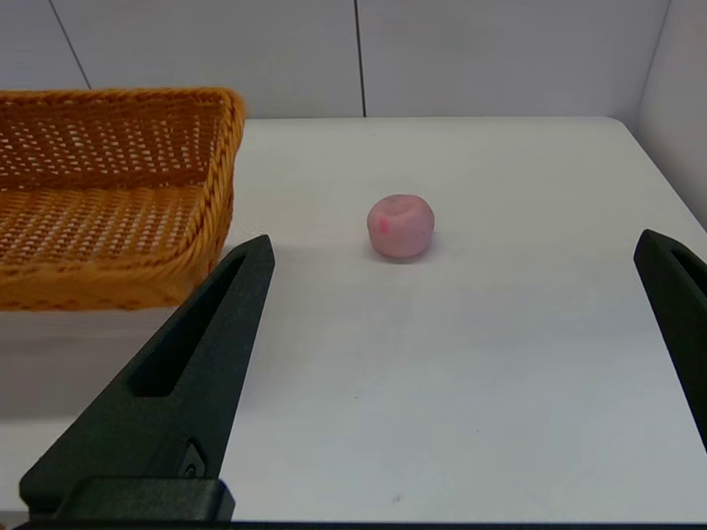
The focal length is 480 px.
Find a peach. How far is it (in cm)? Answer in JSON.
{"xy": [400, 226], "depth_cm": 40.1}
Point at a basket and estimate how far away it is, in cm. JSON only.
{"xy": [77, 213], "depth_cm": 41.0}
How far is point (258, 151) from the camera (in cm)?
62.6
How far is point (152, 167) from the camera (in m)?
0.422
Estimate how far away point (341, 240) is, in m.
0.462
